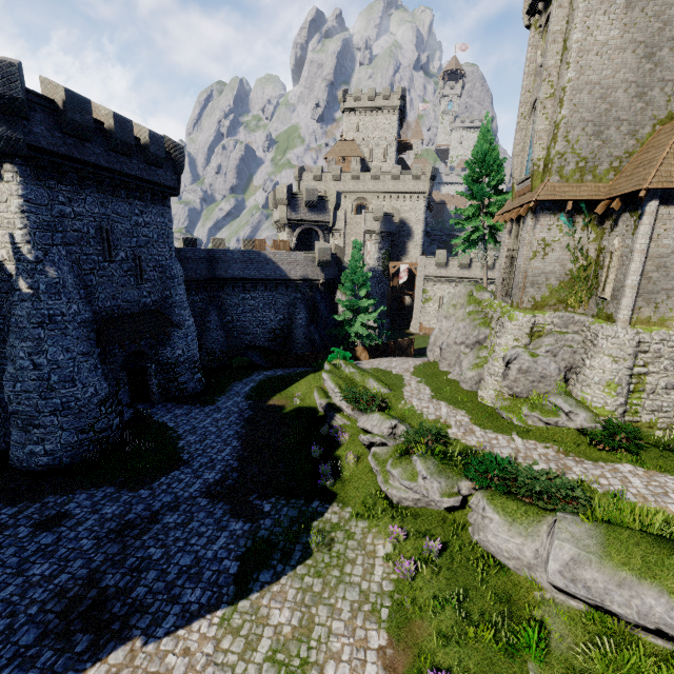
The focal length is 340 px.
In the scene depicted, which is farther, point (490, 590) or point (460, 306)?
point (460, 306)

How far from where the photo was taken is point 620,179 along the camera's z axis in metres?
15.8

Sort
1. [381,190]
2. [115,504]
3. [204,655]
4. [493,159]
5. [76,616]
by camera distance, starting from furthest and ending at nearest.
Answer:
[381,190]
[493,159]
[115,504]
[76,616]
[204,655]

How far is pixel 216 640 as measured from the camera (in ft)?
29.0

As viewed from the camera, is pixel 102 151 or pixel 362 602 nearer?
pixel 362 602

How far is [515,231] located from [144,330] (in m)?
23.6

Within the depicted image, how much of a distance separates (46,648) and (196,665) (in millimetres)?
4037

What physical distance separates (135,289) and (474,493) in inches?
835

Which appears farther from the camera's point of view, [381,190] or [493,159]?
[381,190]

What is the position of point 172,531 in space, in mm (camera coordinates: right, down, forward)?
(-6102, 7194, 12477)

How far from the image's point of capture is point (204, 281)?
29.6 m

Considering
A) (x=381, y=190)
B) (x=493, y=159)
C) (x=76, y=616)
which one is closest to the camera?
(x=76, y=616)

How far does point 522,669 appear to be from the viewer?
8.10m

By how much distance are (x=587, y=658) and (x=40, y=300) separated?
891 inches

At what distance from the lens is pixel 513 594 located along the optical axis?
9797 millimetres

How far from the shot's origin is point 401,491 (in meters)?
13.2

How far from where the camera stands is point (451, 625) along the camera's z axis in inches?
348

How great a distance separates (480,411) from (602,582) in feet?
33.2

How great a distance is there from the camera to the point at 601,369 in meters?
14.8

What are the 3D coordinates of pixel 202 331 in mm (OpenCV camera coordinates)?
(-12202, -526, 30625)

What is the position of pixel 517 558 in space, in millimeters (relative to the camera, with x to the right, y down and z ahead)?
(5414, 6645, 10102)

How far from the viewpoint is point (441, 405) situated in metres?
18.3

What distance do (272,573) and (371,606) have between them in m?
3.21
